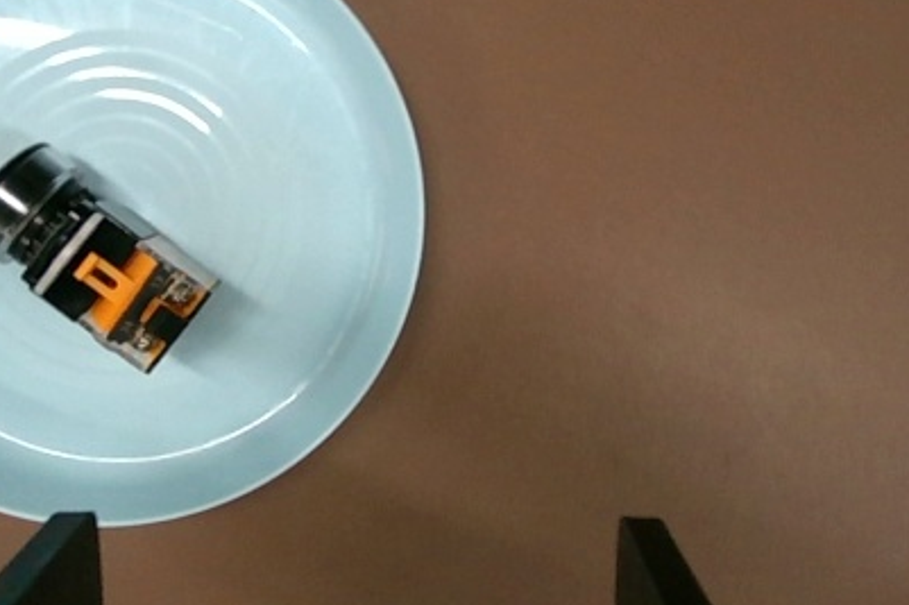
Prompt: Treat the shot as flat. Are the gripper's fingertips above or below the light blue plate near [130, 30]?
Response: Below.

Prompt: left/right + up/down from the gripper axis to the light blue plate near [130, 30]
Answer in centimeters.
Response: Left 7.7 cm, up 11.5 cm.

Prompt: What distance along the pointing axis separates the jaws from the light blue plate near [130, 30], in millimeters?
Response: 116 mm.

